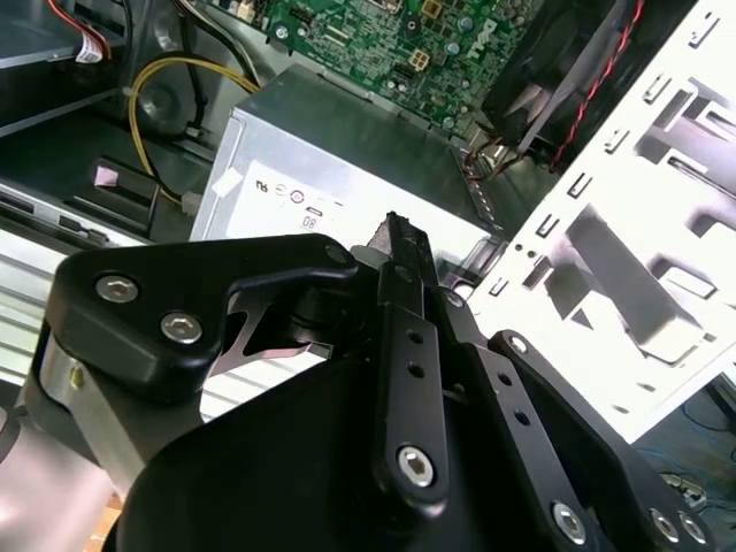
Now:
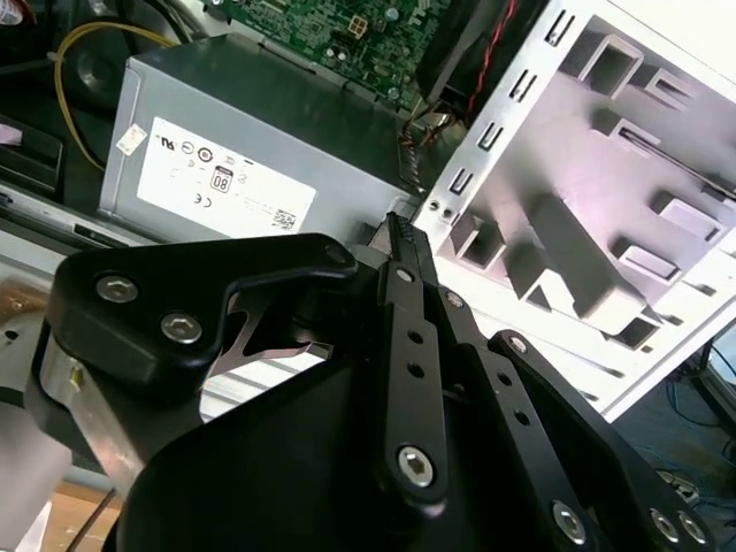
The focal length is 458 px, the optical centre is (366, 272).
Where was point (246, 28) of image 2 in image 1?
[307, 59]
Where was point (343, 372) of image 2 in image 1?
on the gripper
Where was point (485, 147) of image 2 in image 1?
[574, 195]
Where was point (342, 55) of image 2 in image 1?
[402, 87]
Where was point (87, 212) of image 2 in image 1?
hidden
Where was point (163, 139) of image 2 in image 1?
[258, 182]
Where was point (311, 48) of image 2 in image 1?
[370, 80]
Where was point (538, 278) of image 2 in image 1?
[582, 301]
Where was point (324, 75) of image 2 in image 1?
[380, 104]
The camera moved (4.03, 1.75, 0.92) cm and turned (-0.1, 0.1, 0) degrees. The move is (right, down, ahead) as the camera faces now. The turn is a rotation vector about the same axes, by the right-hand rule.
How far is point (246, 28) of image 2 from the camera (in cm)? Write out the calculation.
In image 1: (307, 59)
Lens distortion: small
Corrected for the turn = (307, 59) rotated by (0.1, -0.1, 0) degrees = (306, 58)
Parallax in x = 306 - 246 = 60 px
Pixels from centre = 306 - 366 = -60 px
Depth = (focal length · move right - pixels from centre · move ahead) / parallax = (458 · 4.03 - (-60) · 0.92) / 60 = (1845.74 - (-55.2)) / 60 = 1900.94 / 60 = 31.7 cm
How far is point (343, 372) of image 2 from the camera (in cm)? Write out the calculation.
In image 1: it moves with the camera, so can't triangulate
Depth ≈ 8.9 cm
